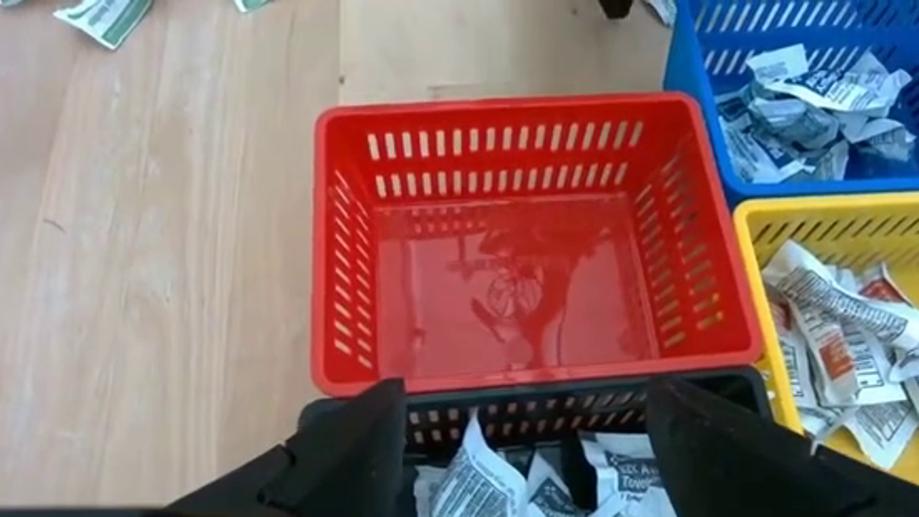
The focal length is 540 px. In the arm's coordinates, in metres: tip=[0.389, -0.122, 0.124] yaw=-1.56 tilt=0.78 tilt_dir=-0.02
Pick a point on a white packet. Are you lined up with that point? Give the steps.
White packet: pixel (482, 516)
Where the gripper would land if lowered straight down: (500, 448)
Error right in the picture: about -0.005 m
Error up in the picture: about -0.019 m
Picture right, in the arm's axes = (cos(yaw), sin(yaw)) = (cos(-1.56), sin(-1.56)) = (0.011, -1.000)
Picture up, in the arm's axes = (-sin(yaw), cos(yaw)) = (1.000, 0.011)
Move = error right * picture right + error up * picture up = -0.005 * (0.011, -1.000) + (-0.019) * (1.000, 0.011) = (-0.019, 0.005) m
Target = tip + move = (0.389, -0.122) + (-0.019, 0.005) = (0.370, -0.117) m
Length of the move = sqrt((-0.019)^2 + 0.005^2) = 0.01965 m
Lined up (within 0.02 m)? 0.01965 < 0.02, so yes
